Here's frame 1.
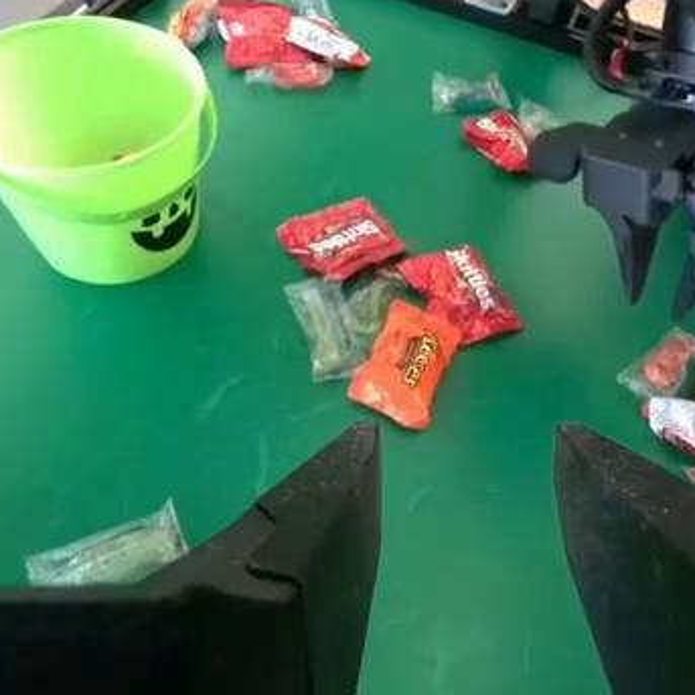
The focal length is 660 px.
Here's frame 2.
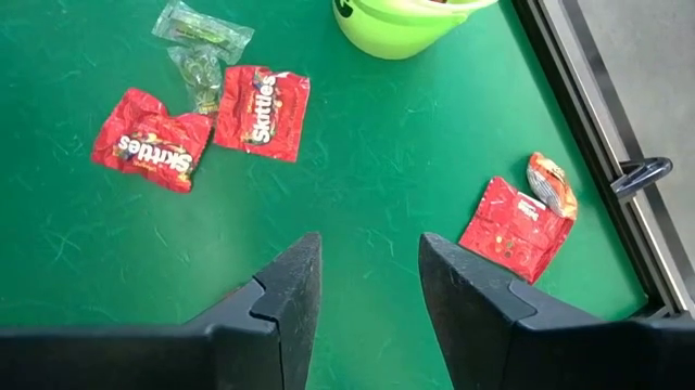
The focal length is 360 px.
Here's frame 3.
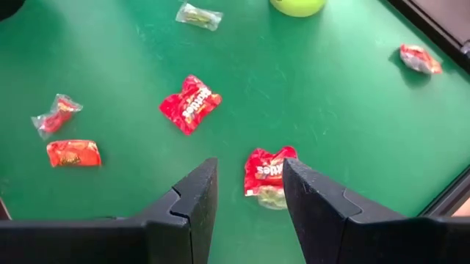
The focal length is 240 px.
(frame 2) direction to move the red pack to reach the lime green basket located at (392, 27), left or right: right
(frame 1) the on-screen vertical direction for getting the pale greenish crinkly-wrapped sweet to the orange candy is up
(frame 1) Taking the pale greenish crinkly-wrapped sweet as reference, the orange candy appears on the right side in the photo.
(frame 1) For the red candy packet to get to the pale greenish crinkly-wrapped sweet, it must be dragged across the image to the left.
